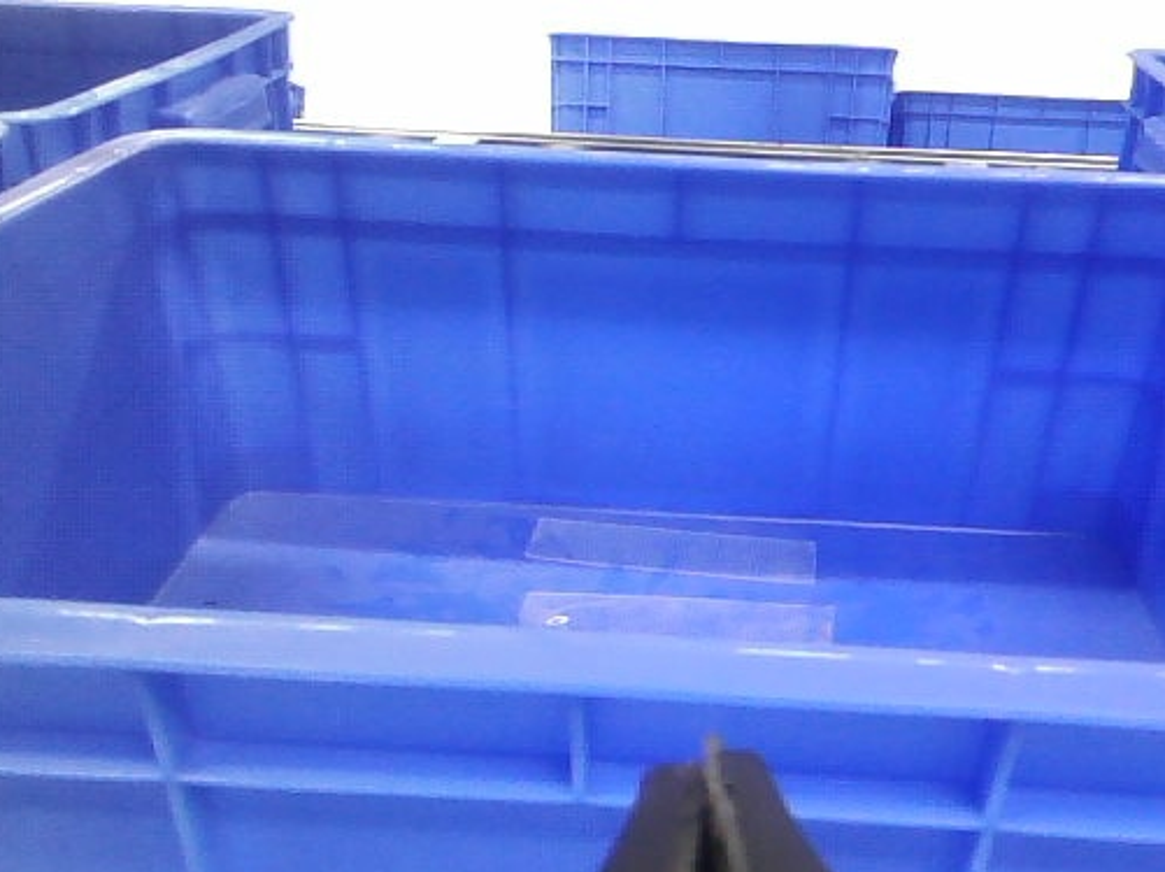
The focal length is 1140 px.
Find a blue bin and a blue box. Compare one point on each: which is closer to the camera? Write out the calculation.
Blue bin: pixel (622, 87), depth ≈ 142.9 cm
Blue box: pixel (973, 122), depth ≈ 172.7 cm
Comparison: 142.9 < 172.7
Closer: blue bin
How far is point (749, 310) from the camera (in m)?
0.469
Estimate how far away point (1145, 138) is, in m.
0.671
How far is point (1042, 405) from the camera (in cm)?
48.6
